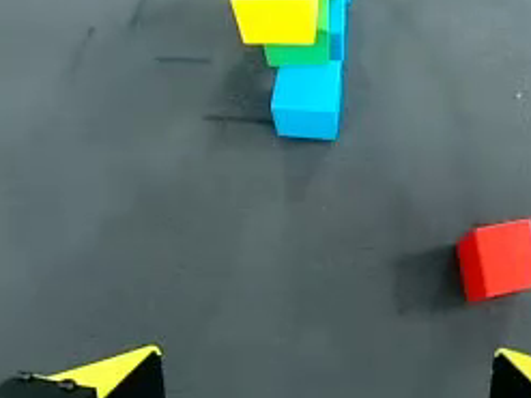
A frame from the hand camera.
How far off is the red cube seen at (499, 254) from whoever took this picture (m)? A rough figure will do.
About 0.19m
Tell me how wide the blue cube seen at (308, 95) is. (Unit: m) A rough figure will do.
About 0.03m
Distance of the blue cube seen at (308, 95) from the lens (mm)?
About 208mm
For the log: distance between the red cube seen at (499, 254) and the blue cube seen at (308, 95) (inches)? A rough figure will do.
About 4in
